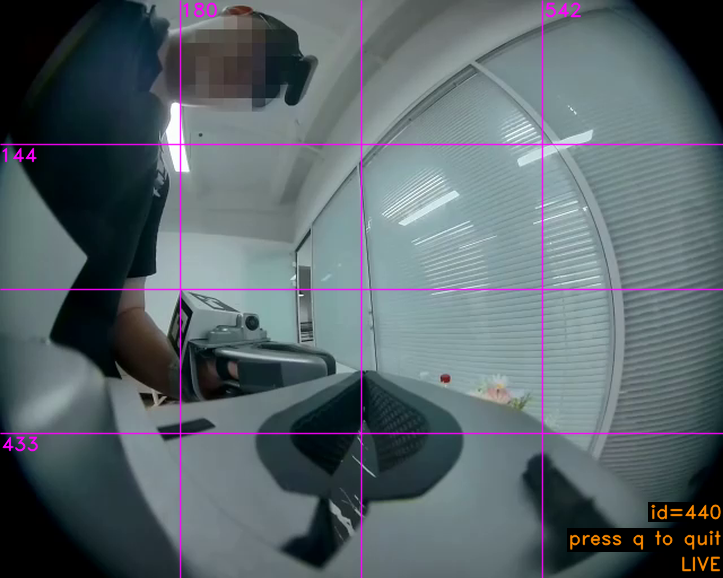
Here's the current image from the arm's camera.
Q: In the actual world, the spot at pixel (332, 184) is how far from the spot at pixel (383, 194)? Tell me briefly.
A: Somewhere around 0.99m.
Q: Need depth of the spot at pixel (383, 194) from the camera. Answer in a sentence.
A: It's 1.10m away.
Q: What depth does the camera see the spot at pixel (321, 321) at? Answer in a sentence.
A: It's 1.87m away.
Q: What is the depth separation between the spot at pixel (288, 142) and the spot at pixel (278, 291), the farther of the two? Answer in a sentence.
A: My estimate is 1.05m.
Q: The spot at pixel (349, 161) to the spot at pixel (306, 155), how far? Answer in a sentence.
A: It comes to 1.51m.
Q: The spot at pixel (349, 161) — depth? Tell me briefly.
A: Depth: 1.48m.
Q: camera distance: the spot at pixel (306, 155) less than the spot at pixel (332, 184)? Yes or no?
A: No.
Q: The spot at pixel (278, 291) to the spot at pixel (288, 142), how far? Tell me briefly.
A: Looks like 2.56m.
